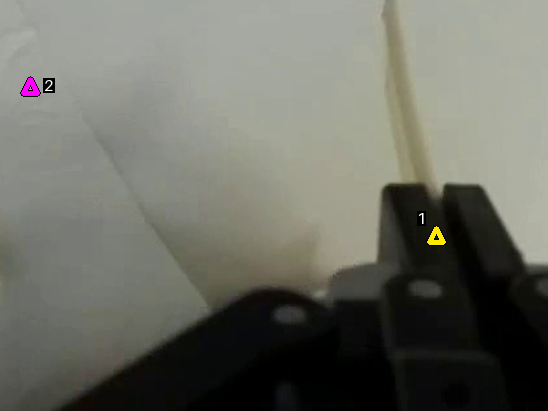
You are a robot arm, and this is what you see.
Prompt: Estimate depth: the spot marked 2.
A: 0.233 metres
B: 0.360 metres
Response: B

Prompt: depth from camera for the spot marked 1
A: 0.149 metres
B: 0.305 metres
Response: A

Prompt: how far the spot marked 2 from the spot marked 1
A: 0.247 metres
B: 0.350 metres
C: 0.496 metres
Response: A

